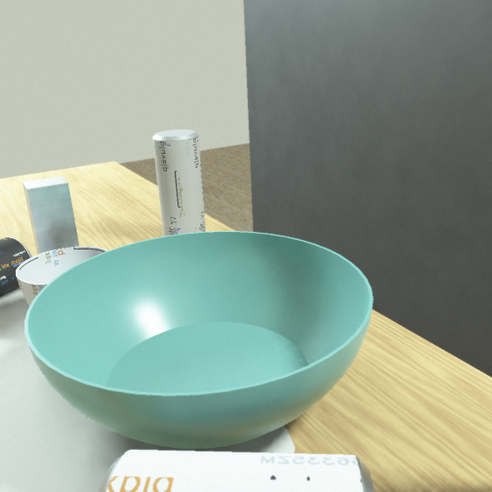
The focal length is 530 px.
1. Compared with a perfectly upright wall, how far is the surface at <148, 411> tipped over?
11 degrees
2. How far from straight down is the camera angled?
68 degrees
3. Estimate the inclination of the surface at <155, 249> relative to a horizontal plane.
81 degrees
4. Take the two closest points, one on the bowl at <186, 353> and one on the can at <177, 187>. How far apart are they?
160 millimeters
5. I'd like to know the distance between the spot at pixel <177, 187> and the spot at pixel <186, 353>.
254 millimeters
